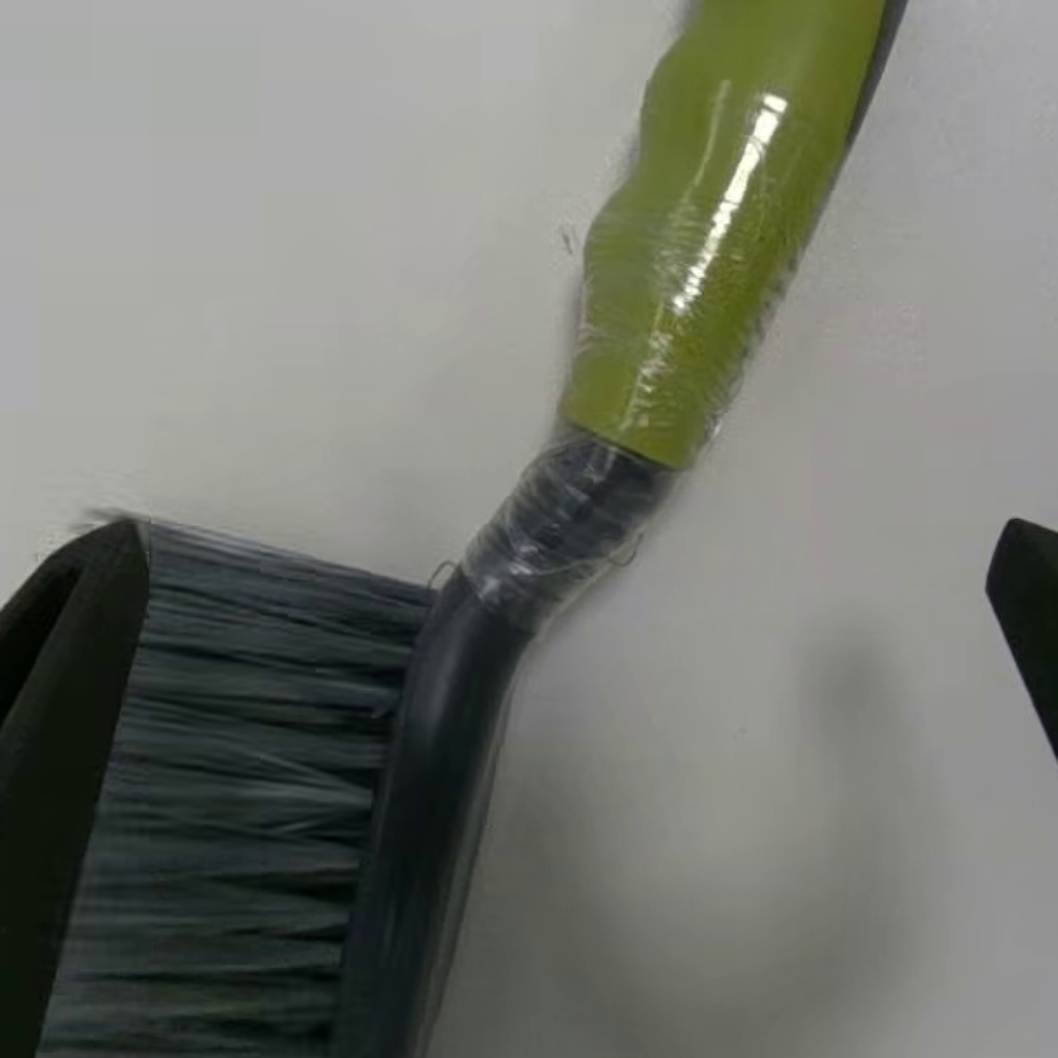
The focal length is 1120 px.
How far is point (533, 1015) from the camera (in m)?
0.218
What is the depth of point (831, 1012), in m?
0.206
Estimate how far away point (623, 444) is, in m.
0.154
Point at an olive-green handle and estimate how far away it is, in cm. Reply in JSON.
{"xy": [701, 226], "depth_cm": 14.9}
